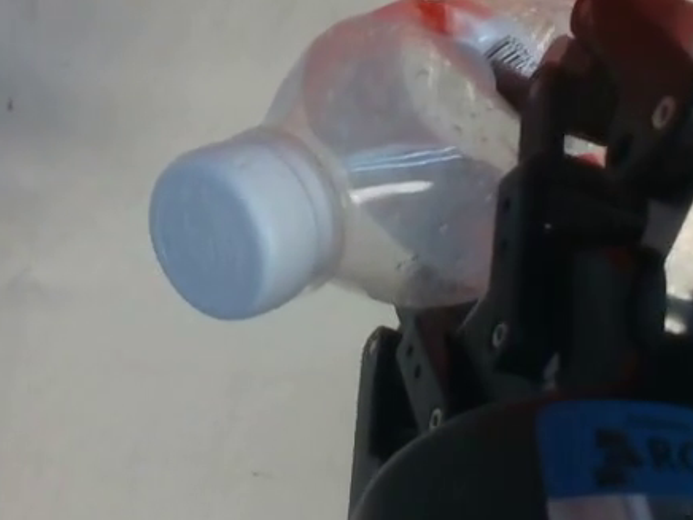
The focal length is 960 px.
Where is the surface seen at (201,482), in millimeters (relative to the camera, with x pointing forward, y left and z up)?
(563, 84, -129)

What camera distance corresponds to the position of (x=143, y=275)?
1.496 ft

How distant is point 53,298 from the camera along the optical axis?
44.4 centimetres

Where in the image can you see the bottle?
[409, 169]

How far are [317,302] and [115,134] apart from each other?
0.498 feet

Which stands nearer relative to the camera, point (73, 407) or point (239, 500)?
point (73, 407)

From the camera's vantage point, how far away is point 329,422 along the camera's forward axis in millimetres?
575

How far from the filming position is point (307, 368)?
1.769 feet

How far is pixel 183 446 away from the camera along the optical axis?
1.766 feet

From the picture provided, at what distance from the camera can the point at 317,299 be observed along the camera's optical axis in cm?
50.9

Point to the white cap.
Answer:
(242, 225)

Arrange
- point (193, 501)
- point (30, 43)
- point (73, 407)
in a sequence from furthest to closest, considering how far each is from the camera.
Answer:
point (193, 501), point (73, 407), point (30, 43)

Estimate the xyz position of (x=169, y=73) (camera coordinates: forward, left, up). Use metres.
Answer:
(0.398, 0.072, 0.076)

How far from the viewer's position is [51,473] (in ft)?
1.678

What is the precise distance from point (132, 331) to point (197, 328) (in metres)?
0.033

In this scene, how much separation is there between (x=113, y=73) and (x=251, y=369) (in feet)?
0.633

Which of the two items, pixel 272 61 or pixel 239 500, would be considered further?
pixel 239 500

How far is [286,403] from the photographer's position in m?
0.551

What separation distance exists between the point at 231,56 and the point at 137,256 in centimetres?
10.6
